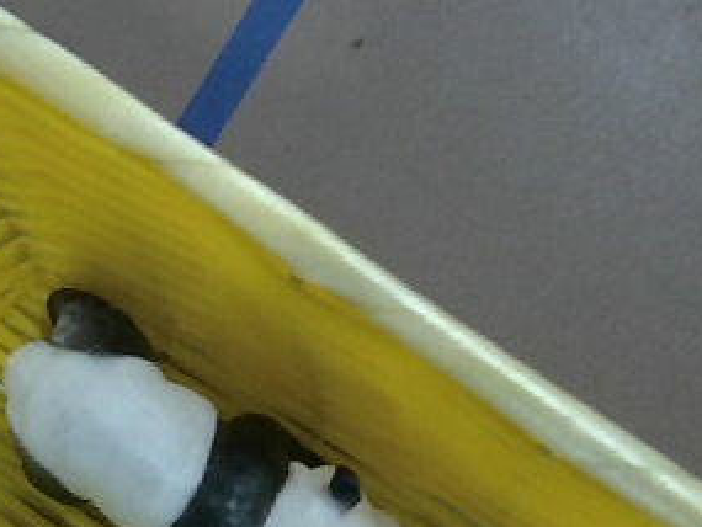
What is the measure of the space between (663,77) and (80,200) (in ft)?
0.400

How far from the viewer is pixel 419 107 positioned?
0.244m

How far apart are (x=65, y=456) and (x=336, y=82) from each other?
0.097 m

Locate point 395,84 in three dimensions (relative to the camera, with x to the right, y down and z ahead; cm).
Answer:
(0.9, -3.7, 24.4)

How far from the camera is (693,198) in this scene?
24.5 centimetres

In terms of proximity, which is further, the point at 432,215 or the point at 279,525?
the point at 432,215

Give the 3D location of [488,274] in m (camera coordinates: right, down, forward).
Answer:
(0.028, 0.003, 0.243)

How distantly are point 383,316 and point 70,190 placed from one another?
6.6cm

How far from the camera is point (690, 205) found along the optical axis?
245mm

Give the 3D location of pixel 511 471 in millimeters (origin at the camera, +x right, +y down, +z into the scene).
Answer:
(29, 37, 207)

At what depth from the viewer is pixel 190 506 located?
0.205m

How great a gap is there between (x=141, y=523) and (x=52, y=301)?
5.7cm

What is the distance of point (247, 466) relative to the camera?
209 mm

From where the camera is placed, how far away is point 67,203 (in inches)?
8.36

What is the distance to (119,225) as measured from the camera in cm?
20.9

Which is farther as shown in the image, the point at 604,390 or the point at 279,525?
the point at 604,390

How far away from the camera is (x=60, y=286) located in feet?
0.793

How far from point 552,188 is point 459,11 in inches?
1.63

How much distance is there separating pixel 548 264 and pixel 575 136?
2.7 cm

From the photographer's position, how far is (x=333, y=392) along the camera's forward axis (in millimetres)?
220

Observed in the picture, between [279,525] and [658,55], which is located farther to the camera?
[658,55]
